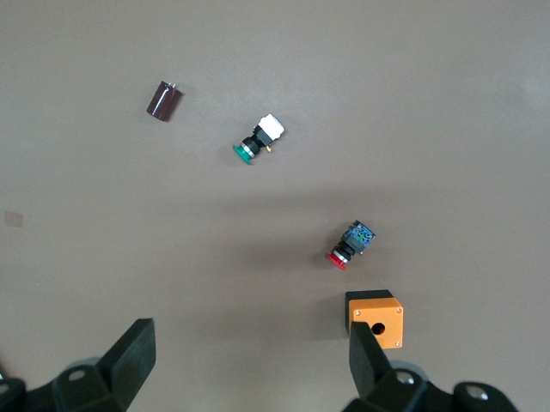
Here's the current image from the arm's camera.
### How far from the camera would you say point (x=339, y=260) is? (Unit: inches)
Approximately 20.8 inches

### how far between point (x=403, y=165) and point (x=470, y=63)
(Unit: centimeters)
Approximately 17.8 centimeters

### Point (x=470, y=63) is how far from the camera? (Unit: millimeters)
Approximately 495 millimeters

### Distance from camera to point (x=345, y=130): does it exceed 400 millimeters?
Yes

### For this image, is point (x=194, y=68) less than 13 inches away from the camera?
No

